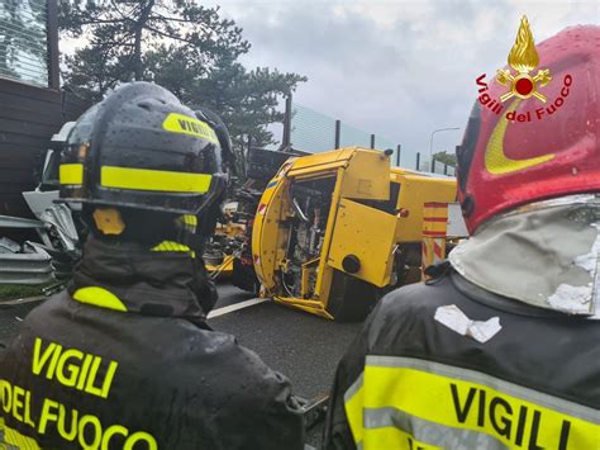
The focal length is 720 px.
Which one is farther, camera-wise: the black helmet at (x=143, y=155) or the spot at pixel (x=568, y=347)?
The black helmet at (x=143, y=155).
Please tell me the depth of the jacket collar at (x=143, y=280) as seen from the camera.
1109 mm.
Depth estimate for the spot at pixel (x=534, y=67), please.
1028 mm.
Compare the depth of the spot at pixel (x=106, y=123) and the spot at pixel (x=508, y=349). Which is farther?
The spot at pixel (x=106, y=123).
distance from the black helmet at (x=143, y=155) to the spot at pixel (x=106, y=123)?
83 mm.
